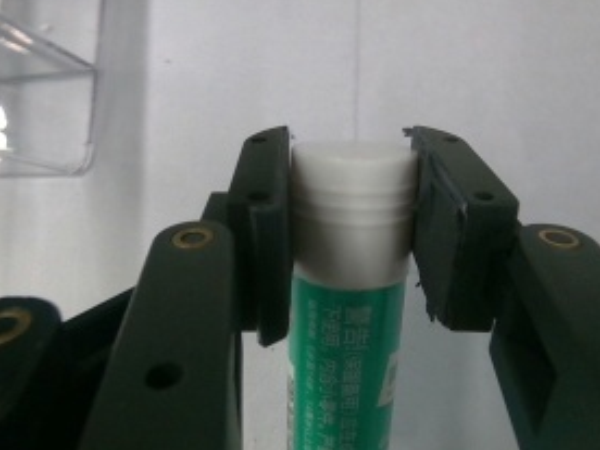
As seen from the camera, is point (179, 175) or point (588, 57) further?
point (179, 175)

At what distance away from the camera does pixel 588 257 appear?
73mm

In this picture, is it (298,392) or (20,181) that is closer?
(298,392)

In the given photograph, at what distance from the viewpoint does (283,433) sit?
0.160 m

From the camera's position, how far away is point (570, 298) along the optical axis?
6.5 centimetres

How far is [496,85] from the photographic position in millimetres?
148

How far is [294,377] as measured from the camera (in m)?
0.116

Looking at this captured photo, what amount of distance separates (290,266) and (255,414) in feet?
0.299

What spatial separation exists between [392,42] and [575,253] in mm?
111

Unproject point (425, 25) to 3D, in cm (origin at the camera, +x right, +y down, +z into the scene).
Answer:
(4.3, -6.9, 15.8)

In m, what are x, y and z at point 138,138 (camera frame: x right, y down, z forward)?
(-0.065, -0.035, 0.191)

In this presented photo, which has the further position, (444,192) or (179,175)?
(179,175)

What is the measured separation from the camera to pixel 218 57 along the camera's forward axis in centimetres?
18.3

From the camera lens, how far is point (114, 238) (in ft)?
0.621

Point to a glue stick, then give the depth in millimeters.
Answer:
(346, 279), 101 millimeters

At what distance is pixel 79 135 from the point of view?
0.198 m

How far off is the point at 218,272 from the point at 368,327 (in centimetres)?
4.6

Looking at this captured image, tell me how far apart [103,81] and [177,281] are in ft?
0.528
